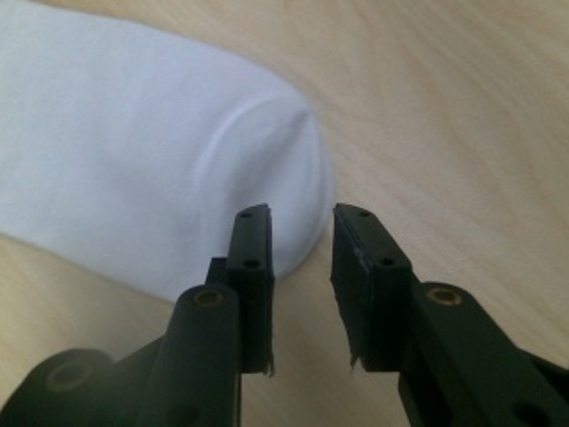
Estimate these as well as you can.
The surface at (x=392, y=184) and the surface at (x=322, y=98) are 1.5 in apart.
From the viewpoint of this photo, the surface at (x=502, y=175) is 5.3 in away.
The camera sees the surface at (x=134, y=305) at a depth of 5.3 in.
Comparing the surface at (x=152, y=390) and the surface at (x=322, y=98), the smaller distance from the camera belongs to the surface at (x=152, y=390).
From the lens, the surface at (x=392, y=184) is about 5.3 in away.
In this image, the depth of the surface at (x=463, y=370) is roughly 2.1 in.
The camera is separated from the surface at (x=440, y=265) by 5.2 in.
